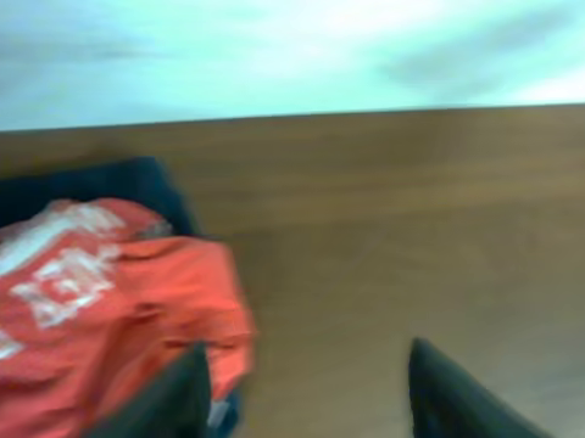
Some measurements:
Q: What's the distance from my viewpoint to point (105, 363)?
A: 31.0 centimetres from the camera.
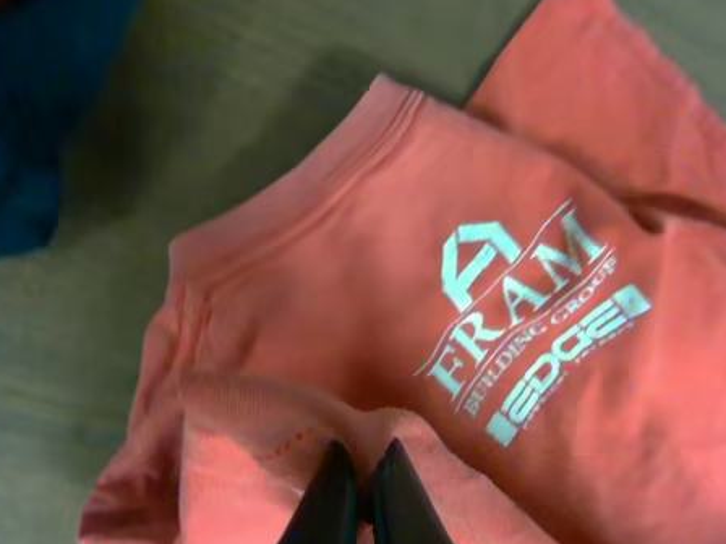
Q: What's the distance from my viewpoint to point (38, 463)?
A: 19.8 centimetres from the camera.
